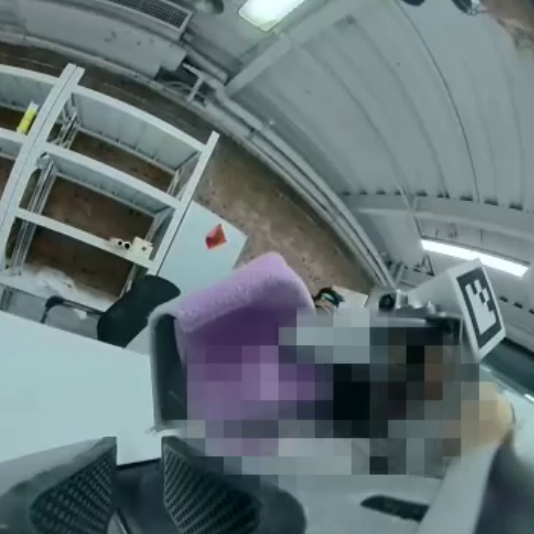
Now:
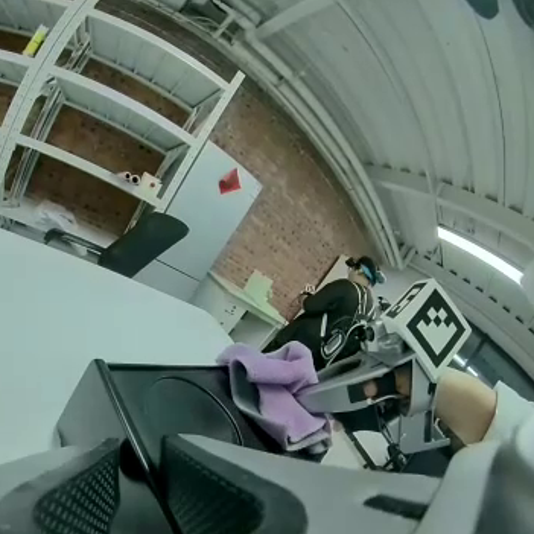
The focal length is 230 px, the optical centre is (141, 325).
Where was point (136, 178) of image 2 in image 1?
[127, 244]
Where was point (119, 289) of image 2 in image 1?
[115, 361]
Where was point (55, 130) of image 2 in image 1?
[51, 200]
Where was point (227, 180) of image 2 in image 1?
[213, 236]
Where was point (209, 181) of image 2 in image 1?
[196, 239]
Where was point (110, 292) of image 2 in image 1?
[106, 365]
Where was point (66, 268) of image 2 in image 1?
[63, 345]
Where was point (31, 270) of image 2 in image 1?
[31, 353]
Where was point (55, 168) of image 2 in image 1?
[52, 236]
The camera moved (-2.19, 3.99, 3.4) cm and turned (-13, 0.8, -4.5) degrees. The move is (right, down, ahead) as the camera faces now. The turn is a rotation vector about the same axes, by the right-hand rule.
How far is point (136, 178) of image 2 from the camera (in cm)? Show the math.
In image 1: (127, 244)
Lens distortion: too large to triangulate
Depth by eye ≈ 116.5 cm
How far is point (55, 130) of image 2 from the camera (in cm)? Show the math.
In image 1: (51, 200)
Lens distortion: too large to triangulate
Depth by eye ≈ 145.0 cm
